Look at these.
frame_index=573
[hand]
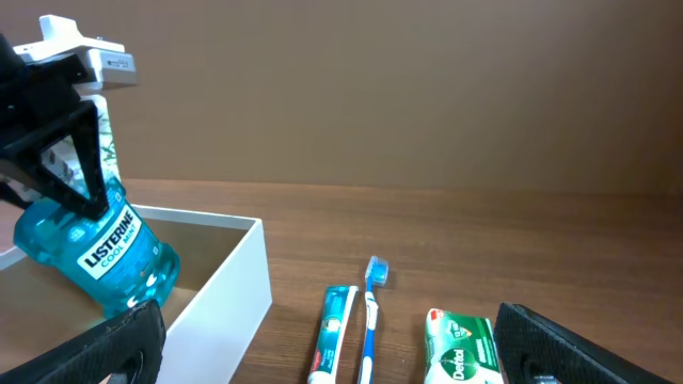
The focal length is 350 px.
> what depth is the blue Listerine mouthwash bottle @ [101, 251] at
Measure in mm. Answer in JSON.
{"answer_mm": 245}
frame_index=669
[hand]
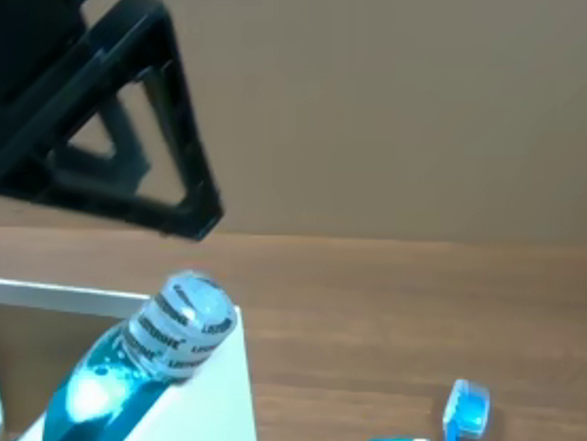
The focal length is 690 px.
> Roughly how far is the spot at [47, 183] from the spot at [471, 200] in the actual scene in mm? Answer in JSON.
{"answer_mm": 468}
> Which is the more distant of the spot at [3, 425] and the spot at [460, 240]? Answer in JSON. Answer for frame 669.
{"answer": "spot at [460, 240]"}
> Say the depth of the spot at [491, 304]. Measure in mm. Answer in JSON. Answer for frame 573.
{"answer_mm": 361}
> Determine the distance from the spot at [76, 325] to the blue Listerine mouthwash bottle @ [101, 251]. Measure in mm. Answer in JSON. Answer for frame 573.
{"answer_mm": 151}
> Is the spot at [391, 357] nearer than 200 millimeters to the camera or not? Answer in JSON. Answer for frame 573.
{"answer": false}
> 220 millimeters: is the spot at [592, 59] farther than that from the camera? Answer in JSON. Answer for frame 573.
{"answer": true}
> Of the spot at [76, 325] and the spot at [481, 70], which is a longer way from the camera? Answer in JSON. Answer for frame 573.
{"answer": "spot at [481, 70]"}
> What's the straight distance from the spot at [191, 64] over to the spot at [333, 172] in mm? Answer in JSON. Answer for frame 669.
{"answer_mm": 151}
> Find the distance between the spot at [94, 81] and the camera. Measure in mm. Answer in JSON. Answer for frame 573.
{"answer_mm": 235}
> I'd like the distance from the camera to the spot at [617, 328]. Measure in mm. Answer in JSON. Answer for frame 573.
{"answer_mm": 329}
